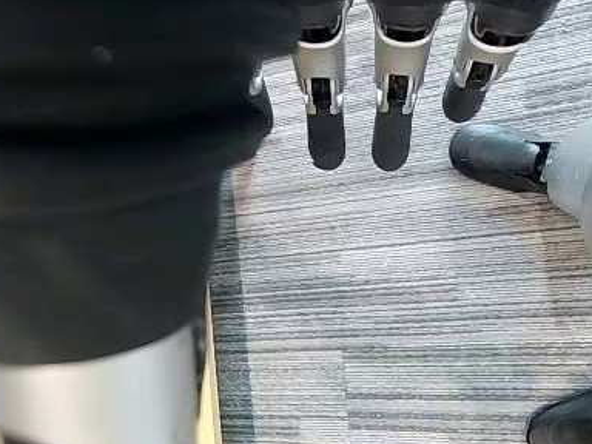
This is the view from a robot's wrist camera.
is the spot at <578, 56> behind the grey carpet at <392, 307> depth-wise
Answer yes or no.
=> no
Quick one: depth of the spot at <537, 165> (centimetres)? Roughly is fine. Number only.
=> 45
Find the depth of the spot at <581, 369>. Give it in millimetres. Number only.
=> 477
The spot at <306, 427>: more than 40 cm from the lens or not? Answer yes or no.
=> yes
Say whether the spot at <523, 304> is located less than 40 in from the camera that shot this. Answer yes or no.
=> yes
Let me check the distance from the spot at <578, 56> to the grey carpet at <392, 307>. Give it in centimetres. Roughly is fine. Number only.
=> 36
